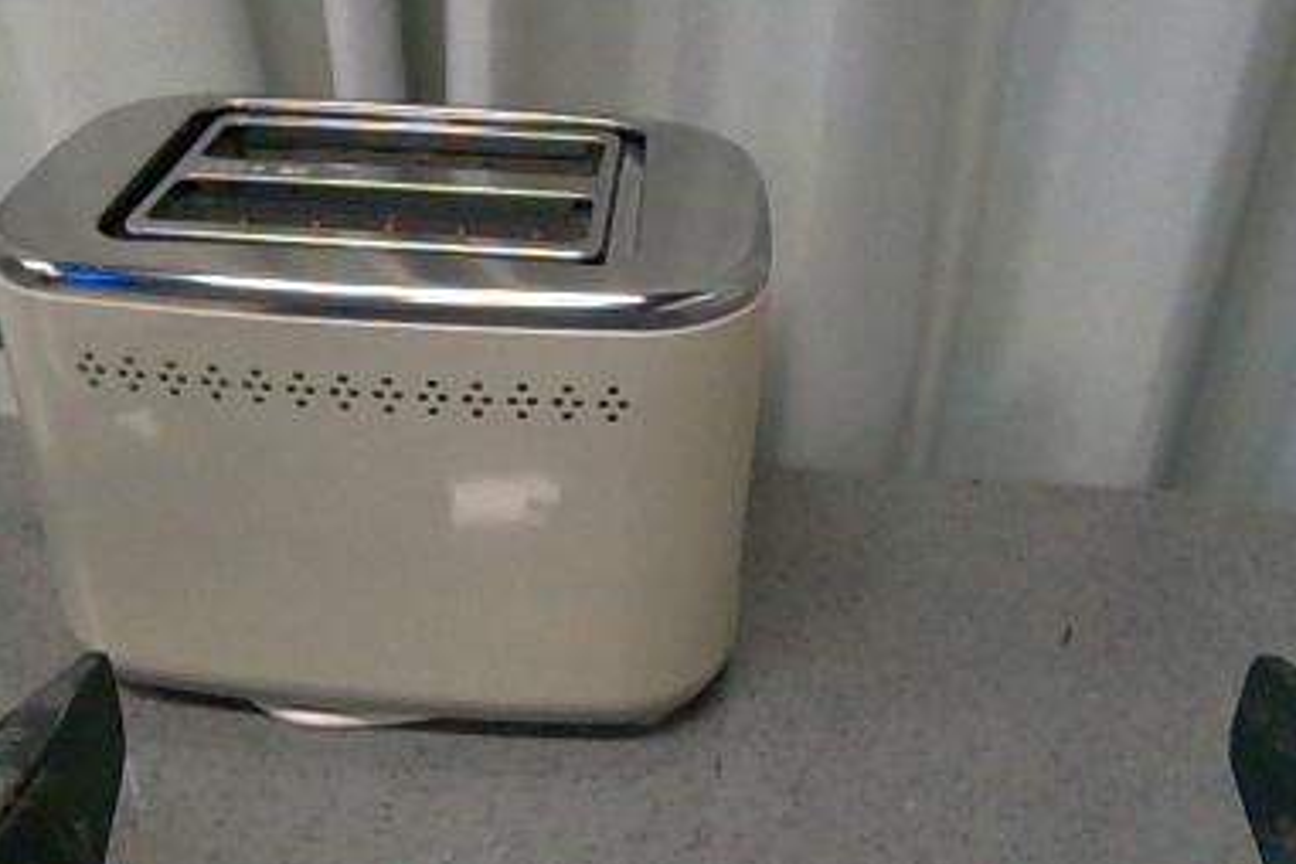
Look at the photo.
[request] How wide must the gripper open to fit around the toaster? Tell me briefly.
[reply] My estimate is 23.2 cm.
